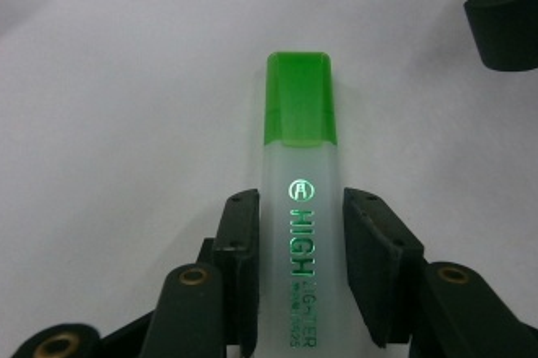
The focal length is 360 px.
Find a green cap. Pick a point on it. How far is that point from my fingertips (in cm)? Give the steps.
Where the fingertips would meet: at (302, 218), depth ≈ 11.4 cm
Green cap: at (299, 111), depth ≈ 10.0 cm
Ahead = object depth - fingertip depth = 10.0 - 11.4 = -1.4 cm
Right of the fingertips ≈ -0.2 cm
Down from the fingertips ≈ -3.1 cm
Straight-line distance = sqrt(ahead^2 + right^2 + down^2) = sqrt((-1.4)^2 + (-0.2)^2 + (-3.1)^2) = 3.4 cm
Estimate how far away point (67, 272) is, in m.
0.11
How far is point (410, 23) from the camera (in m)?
0.16
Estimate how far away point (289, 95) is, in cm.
10.3
